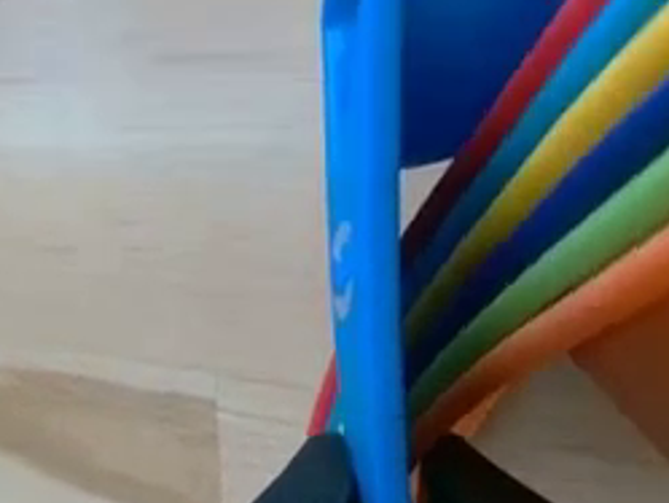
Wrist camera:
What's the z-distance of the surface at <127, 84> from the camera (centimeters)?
17.2 centimeters from the camera.

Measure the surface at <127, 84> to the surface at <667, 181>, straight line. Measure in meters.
Close to 0.129 meters.

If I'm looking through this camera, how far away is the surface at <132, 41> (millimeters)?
The camera is 170 millimeters from the surface at <132, 41>.

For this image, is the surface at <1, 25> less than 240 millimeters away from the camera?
yes

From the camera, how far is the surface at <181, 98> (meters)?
Somewhere near 0.167 meters.

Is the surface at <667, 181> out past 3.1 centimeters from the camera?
yes

